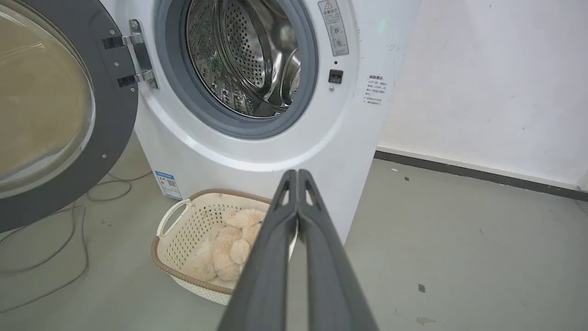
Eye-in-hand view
Between the door seen at (60, 105) and the white wall seen at (496, 82), what's closest to the camera? Tell me briefly.
The door sits closer.
Estimate the distance from the camera to the spot at (491, 242). Report lengths in centimetres. Tell me briefly.
Depth: 69.3 centimetres.
I'd like to know the distance between the door seen at (60, 105) and the spot at (364, 225). Report lengths in centimetres. Tell me briefly.
It comes to 79.0 centimetres.
What distance is the spot at (228, 274) from the camera at (centimetres)? Tell me briefly.
Roughly 52.2 centimetres.
Please estimate how far the spot at (228, 274) lies from the white wall seen at (496, 82). Report lengths in centimetres. Tell me briefly.
Looks like 100.9 centimetres.
For the spot at (394, 317) and the spot at (453, 17), which is farther from the camera? Tell me briefly.
The more distant is the spot at (453, 17).
how far away is the spot at (394, 317) from the spot at (491, 242)
Report lengths in centimetres. Tell me briefly.
It's about 43.9 centimetres.
